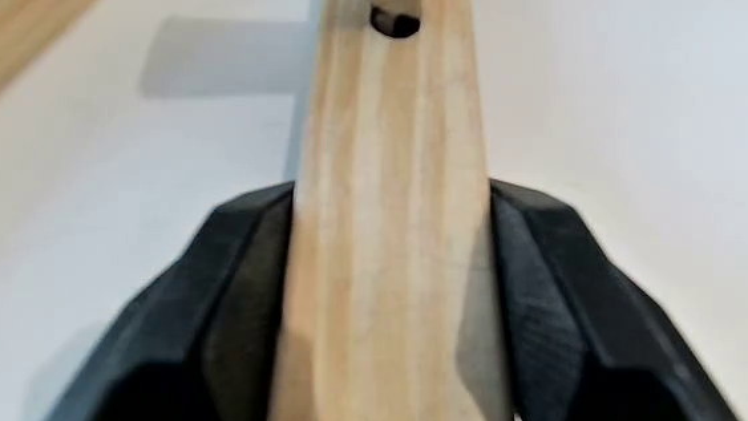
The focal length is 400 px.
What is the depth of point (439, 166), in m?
0.090
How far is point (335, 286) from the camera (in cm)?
7.5
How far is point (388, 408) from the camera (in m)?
0.067
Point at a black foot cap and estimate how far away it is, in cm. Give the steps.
Location: (397, 27)
Edges: (370, 18), (417, 31)
Size in pixels = sqrt((417 - 370)^2 + (31 - 18)^2) = 49 px
True size ≈ 1.3 cm
Depth = focal length * true size / size in pixels = 400 * 1.3 / 49 = 10.6 cm
